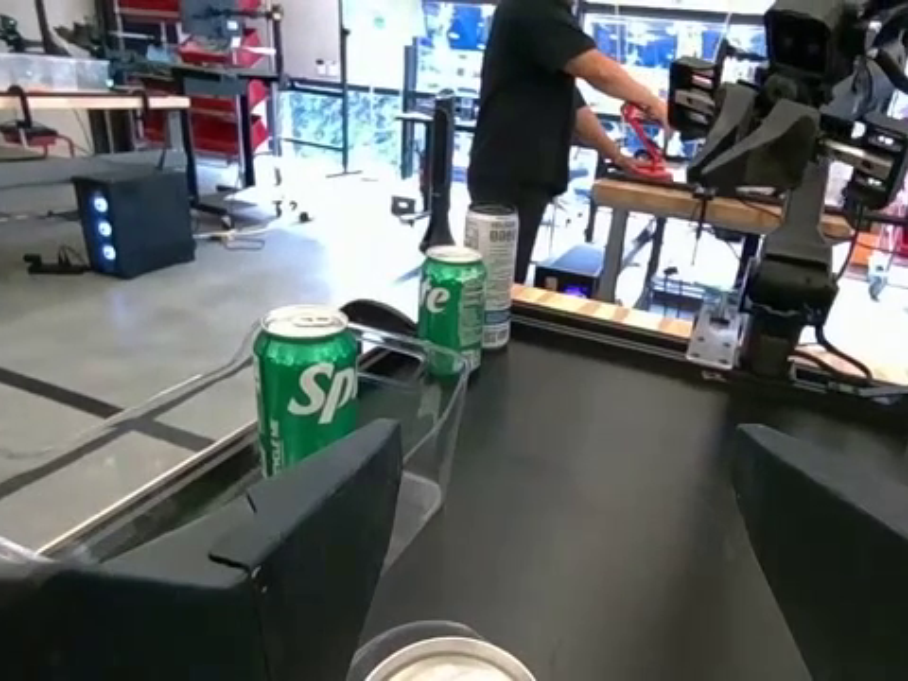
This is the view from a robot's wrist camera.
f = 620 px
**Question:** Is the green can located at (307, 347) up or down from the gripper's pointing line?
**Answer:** Shift down.

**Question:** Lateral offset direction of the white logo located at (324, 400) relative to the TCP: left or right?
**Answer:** Confirmed: left.

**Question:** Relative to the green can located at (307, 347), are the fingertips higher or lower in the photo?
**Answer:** In the photo, the fingertips appear lower than the green can located at (307, 347).

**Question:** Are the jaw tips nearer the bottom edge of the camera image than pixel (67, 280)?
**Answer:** Yes.

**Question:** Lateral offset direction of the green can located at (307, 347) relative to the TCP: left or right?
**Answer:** Confirmed: left.

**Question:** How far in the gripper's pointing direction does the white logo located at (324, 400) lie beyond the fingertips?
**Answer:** Around 26.0 centimeters forward.

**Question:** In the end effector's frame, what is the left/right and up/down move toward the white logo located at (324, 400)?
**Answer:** Move 13.2 centimeters left and 11.1 centimeters down.

